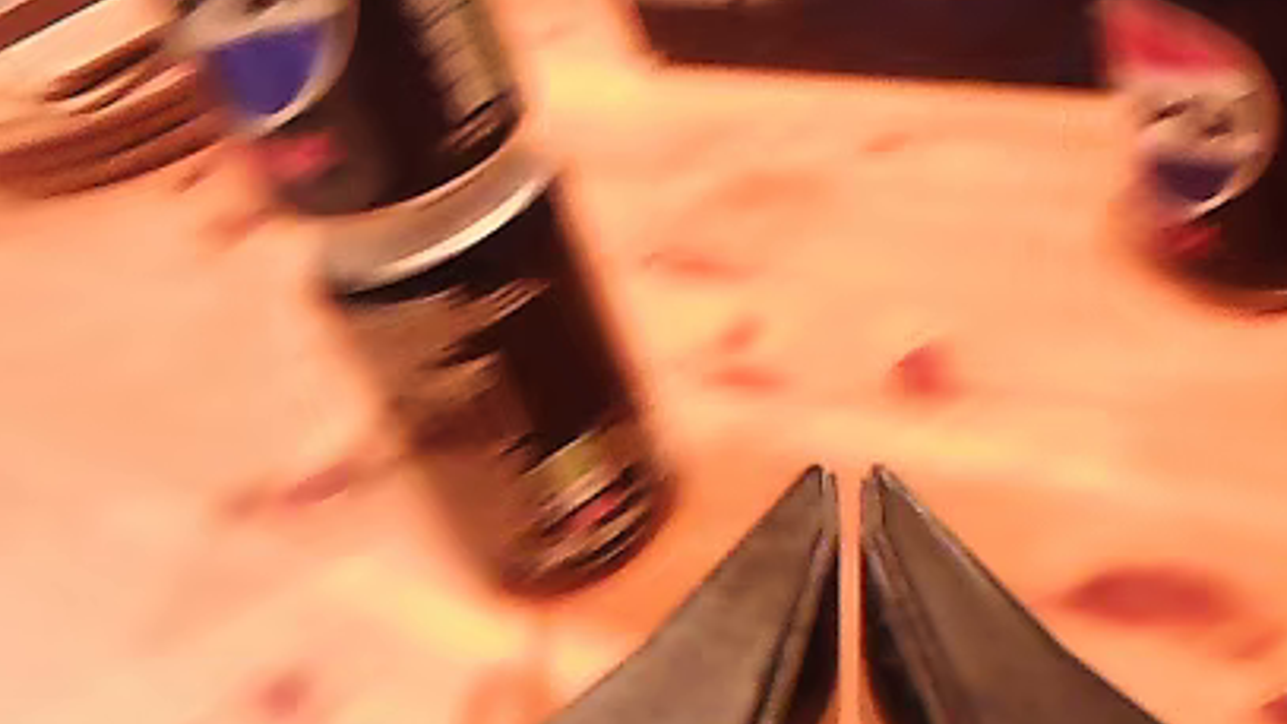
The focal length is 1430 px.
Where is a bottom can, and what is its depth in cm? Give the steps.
Pixel: (469, 305)
Endpoints: (412, 432), (609, 332)
Apparent span = √((609 - 412)² + (432 - 332)²) = 221 px
Actual span ≈ 5.3 cm
Distance = focal length · actual span / apparent span = 1430 · 5.3 / 221 = 34.3 cm
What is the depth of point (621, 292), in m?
0.49
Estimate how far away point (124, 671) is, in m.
0.40
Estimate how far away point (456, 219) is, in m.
0.32
